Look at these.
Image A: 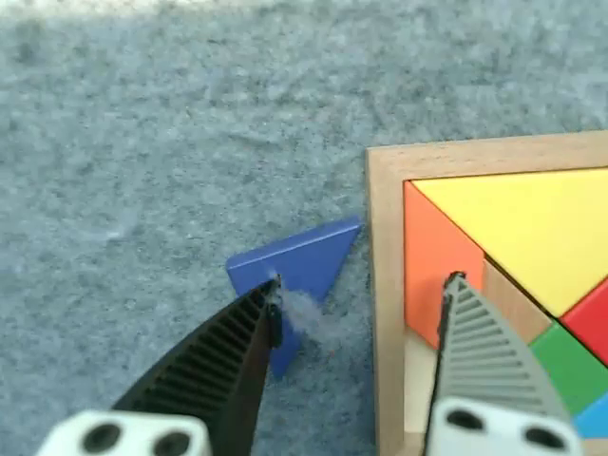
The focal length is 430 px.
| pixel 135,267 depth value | 5.7in |
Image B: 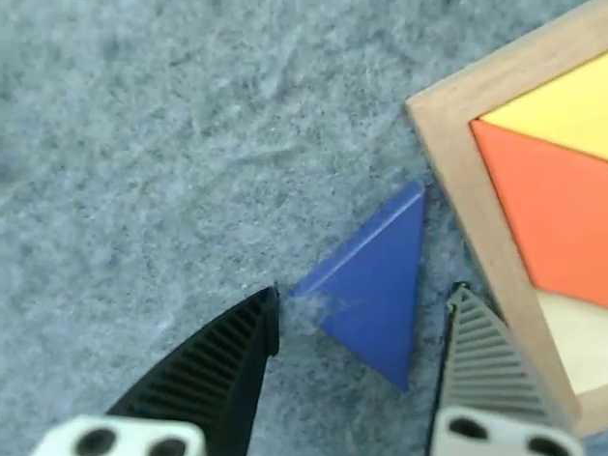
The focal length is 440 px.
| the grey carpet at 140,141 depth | 4.3in |
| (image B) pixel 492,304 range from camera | 5.0in |
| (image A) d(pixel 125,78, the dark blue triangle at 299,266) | 3.0in |
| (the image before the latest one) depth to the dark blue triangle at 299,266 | 5.4in |
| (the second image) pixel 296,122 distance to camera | 4.2in |
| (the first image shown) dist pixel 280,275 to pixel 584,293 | 3.9in |
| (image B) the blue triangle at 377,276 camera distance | 4.6in |
